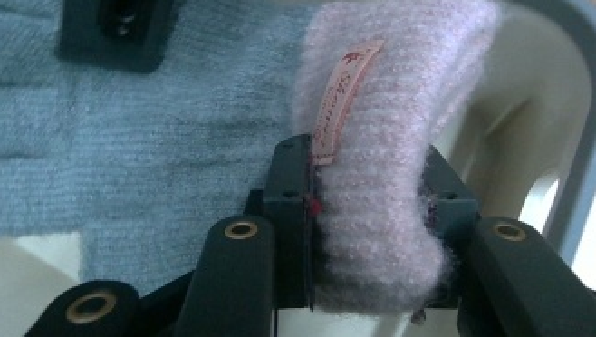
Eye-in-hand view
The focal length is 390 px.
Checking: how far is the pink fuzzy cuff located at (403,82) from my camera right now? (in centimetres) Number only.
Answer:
8.5
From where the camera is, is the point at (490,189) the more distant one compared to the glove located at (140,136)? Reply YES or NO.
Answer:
YES.
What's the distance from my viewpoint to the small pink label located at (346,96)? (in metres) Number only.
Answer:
0.092
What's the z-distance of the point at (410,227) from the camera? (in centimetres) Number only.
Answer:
7.5
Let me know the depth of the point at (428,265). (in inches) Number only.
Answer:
2.9
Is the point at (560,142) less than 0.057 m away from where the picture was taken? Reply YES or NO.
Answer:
NO.
